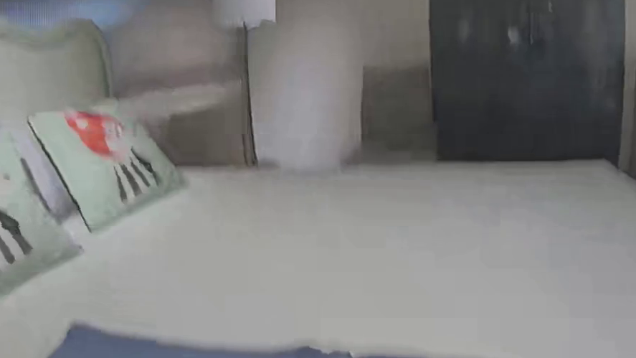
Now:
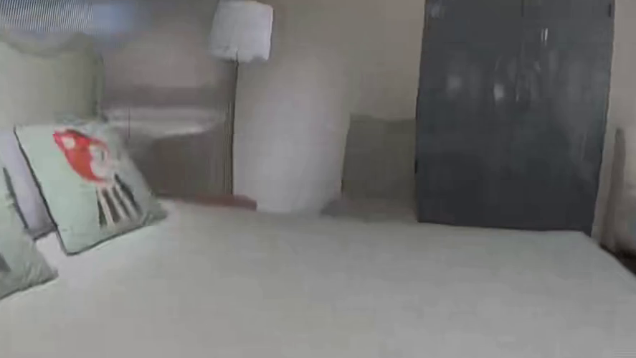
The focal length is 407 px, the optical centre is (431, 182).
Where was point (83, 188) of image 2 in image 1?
[101, 166]
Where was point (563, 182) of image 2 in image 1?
[586, 116]
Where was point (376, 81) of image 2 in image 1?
[387, 32]
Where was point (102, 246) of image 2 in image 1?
[125, 219]
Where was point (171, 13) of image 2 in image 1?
out of view
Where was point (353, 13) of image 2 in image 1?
out of view
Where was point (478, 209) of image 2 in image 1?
[502, 151]
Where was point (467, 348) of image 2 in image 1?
[488, 277]
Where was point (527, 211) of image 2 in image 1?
[551, 149]
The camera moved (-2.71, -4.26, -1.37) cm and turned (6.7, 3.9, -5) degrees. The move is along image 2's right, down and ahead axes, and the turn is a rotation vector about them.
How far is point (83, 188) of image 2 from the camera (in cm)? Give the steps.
Same point in image 1: (101, 166)
Lens distortion: too large to triangulate
Depth by eye ≈ 84.8 cm
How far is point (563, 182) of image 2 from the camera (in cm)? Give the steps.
Same point in image 1: (586, 116)
Lens distortion: too large to triangulate
Depth by eye ≈ 301.3 cm
